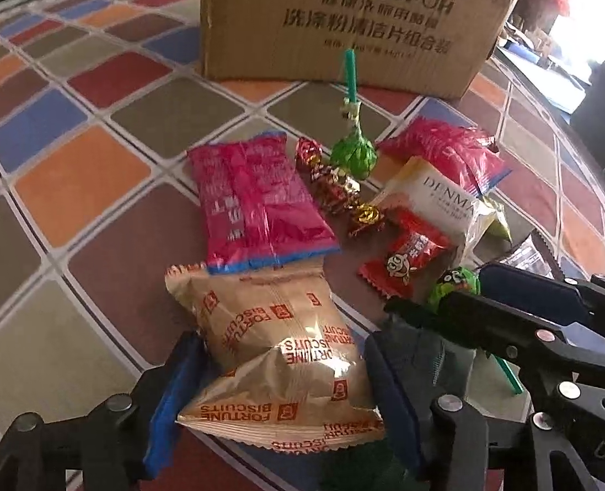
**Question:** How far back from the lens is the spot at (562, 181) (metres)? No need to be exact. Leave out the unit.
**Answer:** 0.26

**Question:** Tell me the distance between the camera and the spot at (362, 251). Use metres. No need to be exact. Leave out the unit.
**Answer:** 0.16

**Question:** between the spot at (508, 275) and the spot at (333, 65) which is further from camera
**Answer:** spot at (333, 65)

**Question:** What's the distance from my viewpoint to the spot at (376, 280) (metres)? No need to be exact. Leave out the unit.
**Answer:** 0.15

